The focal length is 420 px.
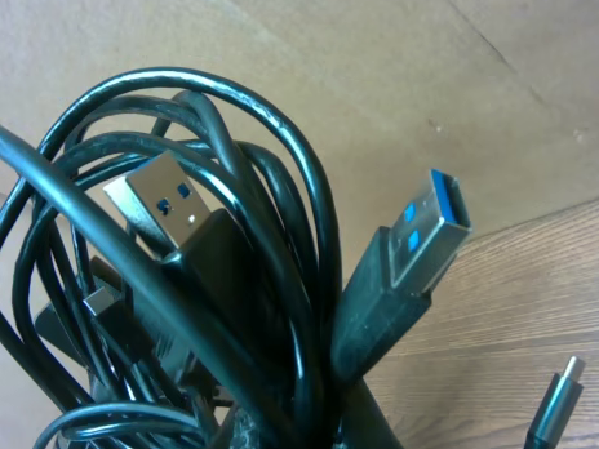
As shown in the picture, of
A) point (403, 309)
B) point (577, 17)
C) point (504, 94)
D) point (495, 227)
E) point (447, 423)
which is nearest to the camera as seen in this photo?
point (403, 309)

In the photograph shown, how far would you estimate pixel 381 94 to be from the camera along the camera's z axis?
0.43 meters

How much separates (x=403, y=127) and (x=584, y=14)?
0.626 ft

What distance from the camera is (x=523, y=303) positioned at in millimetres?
521

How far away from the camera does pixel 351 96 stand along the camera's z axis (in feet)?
1.44

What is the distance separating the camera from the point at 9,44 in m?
0.48

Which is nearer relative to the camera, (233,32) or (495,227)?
(233,32)

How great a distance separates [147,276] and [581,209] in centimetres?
57.8

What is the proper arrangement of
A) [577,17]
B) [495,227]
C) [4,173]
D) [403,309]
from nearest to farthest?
1. [403,309]
2. [577,17]
3. [495,227]
4. [4,173]

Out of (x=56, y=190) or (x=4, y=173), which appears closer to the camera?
(x=56, y=190)

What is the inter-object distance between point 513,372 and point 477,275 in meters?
0.15

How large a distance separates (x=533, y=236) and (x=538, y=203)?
49mm

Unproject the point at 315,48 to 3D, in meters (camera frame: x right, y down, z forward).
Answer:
(0.016, -0.168, 0.397)

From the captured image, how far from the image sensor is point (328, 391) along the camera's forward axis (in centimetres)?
7.8

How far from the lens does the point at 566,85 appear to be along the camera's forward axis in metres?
0.38

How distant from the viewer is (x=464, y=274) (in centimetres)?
61.9

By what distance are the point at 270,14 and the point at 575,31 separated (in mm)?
259

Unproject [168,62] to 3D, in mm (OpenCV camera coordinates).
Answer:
(-139, -172, 451)

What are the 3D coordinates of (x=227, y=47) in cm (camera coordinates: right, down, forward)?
(-7.0, -17.6, 41.7)

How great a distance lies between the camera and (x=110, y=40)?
442 mm

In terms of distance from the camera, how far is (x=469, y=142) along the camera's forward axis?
1.515 ft

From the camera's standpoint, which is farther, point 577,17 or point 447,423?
point 447,423

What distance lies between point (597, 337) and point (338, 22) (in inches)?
16.65
